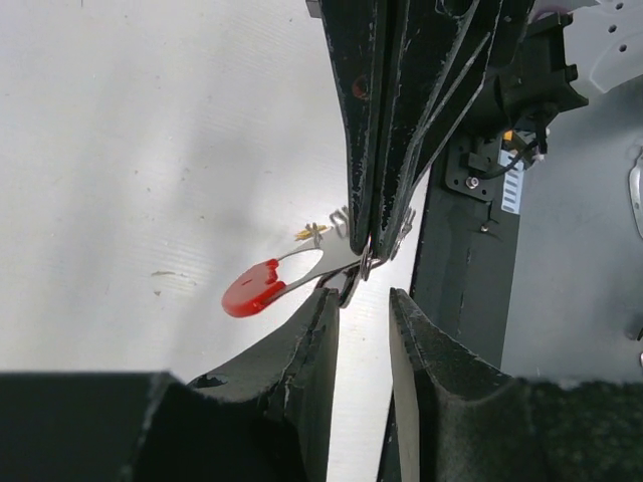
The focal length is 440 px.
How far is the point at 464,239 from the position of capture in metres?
0.477

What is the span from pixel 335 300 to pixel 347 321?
0.300 m

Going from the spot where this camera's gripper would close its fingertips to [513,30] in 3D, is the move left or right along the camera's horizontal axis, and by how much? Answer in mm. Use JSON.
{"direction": "right", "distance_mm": 50}

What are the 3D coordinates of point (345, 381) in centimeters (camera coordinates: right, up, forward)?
(2.3, -13.4, 41.7)

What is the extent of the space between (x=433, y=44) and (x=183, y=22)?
1.168 feet

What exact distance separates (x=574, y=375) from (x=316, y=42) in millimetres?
494

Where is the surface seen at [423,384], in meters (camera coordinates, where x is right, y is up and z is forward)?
(0.017, -0.023, 0.069)

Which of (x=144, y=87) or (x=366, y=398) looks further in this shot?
(x=366, y=398)

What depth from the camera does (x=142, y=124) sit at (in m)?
0.379

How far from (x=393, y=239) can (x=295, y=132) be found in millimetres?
296

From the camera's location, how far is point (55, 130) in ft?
1.179

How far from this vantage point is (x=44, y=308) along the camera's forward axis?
0.347 meters

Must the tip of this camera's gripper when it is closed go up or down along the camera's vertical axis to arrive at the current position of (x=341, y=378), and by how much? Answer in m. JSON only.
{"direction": "down", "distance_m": 0.111}

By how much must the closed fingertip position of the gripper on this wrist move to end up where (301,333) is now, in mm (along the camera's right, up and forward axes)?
(-19, -2, -47)

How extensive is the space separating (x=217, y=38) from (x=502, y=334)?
16.82 inches

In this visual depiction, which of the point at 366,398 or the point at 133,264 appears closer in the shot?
the point at 133,264

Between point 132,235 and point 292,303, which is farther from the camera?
point 292,303

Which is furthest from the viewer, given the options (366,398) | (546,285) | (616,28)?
(546,285)

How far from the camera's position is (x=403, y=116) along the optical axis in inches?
4.66

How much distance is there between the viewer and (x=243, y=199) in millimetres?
400

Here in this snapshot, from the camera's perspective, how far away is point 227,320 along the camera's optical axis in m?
0.387

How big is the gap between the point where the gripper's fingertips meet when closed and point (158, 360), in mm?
274

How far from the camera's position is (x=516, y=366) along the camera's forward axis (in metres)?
0.487

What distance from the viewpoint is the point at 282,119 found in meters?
0.419

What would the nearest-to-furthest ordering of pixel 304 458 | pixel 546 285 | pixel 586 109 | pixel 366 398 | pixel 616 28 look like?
pixel 304 458, pixel 616 28, pixel 366 398, pixel 546 285, pixel 586 109

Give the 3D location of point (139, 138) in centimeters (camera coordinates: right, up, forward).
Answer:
(-14.9, 8.5, 37.8)

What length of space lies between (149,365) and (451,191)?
1.112ft
